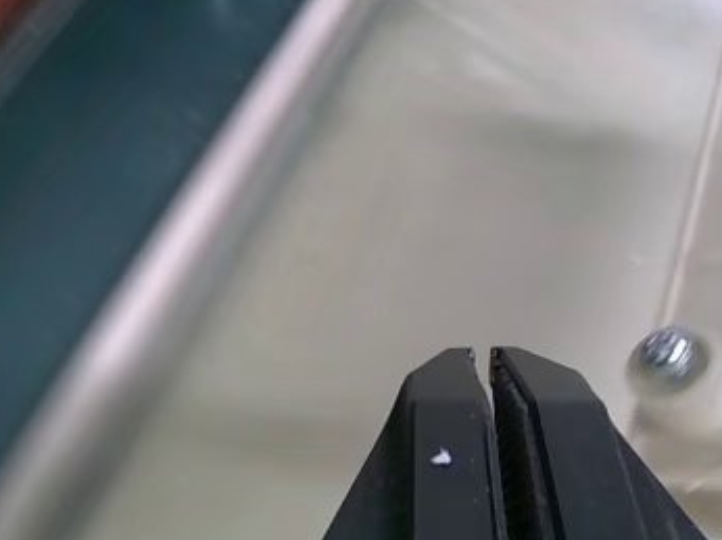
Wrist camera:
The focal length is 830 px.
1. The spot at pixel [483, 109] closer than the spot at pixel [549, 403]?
no
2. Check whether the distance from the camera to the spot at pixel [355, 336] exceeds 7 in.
yes
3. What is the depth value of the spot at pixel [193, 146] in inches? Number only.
10.0
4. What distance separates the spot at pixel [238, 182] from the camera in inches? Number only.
8.9
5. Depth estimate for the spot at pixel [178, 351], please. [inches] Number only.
8.8
